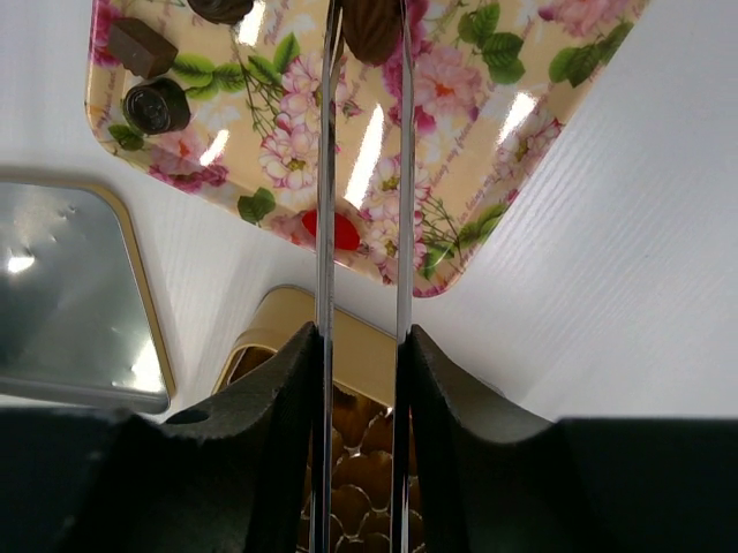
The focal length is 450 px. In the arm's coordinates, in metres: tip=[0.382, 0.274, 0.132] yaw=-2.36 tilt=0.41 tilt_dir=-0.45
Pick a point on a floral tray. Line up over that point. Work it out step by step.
Floral tray: at (505, 68)
Spot straight below the gripper: (395, 215)
Gap right in the picture ≈ 0.047 m
Gap up in the picture ≈ 0.074 m
Picture right, in the arm's axes = (cos(yaw), sin(yaw)) = (cos(-2.36), sin(-2.36)) = (-0.710, -0.704)
Picture up, in the arm's axes = (-sin(yaw), cos(yaw)) = (0.704, -0.710)
Move = gap right × picture right + gap up × picture up = 0.047 × (-0.710, -0.704) + 0.074 × (0.704, -0.710) = (0.019, -0.086) m
Target = tip + move = (0.382, 0.274) + (0.019, -0.086) = (0.401, 0.188) m
Distance to move = √(0.019² + (-0.086)²) = 0.088 m
Lined up before the move (within 0.02 m)? 0.088 ≥ 0.02, so no
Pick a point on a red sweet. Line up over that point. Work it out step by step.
Red sweet: at (347, 235)
Spot straight below the gripper: (395, 215)
Gap right in the picture ≈ -0.025 m
Gap up in the picture ≈ -0.010 m
Picture right, in the arm's axes = (cos(yaw), sin(yaw)) = (cos(-2.36), sin(-2.36)) = (-0.710, -0.704)
Picture up, in the arm's axes = (-sin(yaw), cos(yaw)) = (0.704, -0.710)
Move = gap right × picture right + gap up × picture up = -0.025 × (-0.710, -0.704) + (-0.010) × (0.704, -0.710) = (0.011, 0.025) m
Target = tip + move = (0.382, 0.274) + (0.011, 0.025) = (0.393, 0.299) m
Distance to move = √(0.011² + 0.025²) = 0.027 m
Lined up before the move (within 0.02 m)? 0.027 ≥ 0.02, so no
